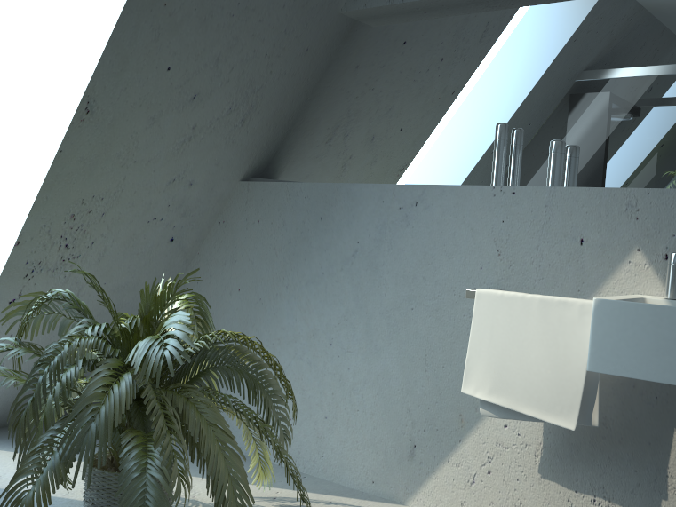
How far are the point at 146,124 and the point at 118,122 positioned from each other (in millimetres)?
119

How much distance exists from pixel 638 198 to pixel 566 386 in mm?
635

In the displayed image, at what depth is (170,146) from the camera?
3.14 metres

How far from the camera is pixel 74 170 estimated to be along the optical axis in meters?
2.92

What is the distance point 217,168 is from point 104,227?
1.78 ft

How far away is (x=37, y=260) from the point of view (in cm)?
311

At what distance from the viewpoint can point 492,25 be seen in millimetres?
2946

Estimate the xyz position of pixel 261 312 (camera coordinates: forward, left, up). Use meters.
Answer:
(3.46, 0.34, -0.26)

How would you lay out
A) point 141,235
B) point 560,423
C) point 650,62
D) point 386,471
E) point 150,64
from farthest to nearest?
point 141,235
point 386,471
point 150,64
point 650,62
point 560,423

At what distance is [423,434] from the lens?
9.68 ft

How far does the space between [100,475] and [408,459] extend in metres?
1.20

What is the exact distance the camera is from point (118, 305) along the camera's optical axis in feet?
11.9

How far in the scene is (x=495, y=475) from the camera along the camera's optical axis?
9.08 feet

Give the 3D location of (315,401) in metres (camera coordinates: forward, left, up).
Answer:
(3.27, 0.09, -0.62)

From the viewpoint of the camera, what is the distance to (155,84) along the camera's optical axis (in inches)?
114

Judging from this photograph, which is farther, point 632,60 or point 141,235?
point 141,235

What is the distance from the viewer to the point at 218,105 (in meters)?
3.15

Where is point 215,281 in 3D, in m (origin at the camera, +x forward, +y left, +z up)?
(3.64, 0.57, -0.13)

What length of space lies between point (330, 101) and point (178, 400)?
1660 mm

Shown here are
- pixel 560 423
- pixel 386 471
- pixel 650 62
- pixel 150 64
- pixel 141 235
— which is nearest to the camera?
pixel 560 423

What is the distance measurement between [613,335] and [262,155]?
189 centimetres

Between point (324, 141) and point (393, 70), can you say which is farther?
point (324, 141)

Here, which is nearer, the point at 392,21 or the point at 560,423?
the point at 560,423
